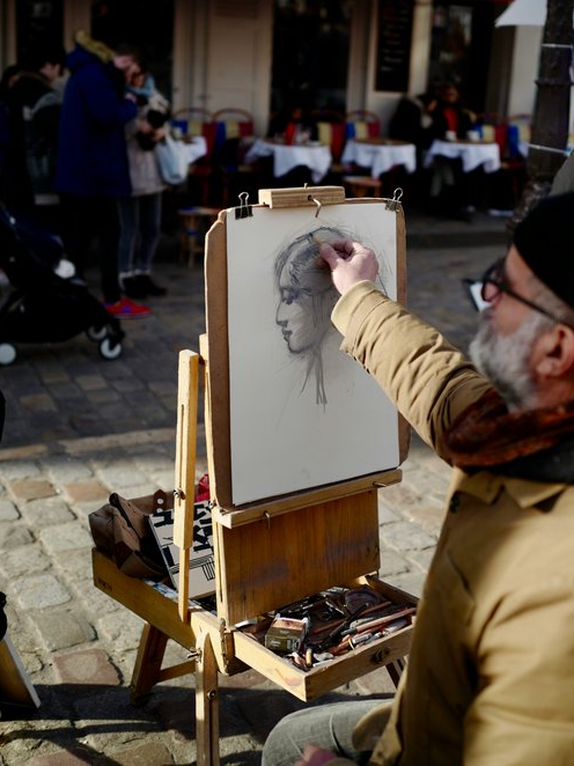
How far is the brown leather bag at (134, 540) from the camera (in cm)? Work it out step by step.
Edges: (159, 489), (159, 581)
Actual size ≈ 24.6 cm
Apparent size = 581 − 489 = 92 px
Focal length ≈ 1050 px
Distance = focal length × actual size / apparent size = 1050 × 24.6 / 92 = 280.8 cm
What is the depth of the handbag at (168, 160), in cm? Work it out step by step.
Edges: (165, 136), (177, 185)
Actual size ≈ 37.5 cm
Apparent size = √((177 − 165)² + (185 − 136)²) = 50 px
Distance = focal length × actual size / apparent size = 1050 × 37.5 / 50 = 787.5 cm
